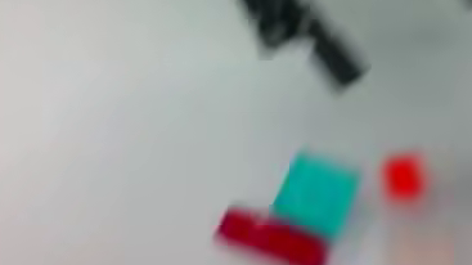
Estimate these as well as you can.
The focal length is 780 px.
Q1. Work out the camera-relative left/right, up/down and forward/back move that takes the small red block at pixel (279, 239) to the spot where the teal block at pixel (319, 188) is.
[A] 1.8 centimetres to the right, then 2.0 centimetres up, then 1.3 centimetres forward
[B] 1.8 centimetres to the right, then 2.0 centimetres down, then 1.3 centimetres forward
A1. A

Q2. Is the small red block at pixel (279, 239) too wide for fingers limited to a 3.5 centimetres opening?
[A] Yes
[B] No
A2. B

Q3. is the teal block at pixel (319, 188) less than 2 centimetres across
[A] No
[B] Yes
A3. A

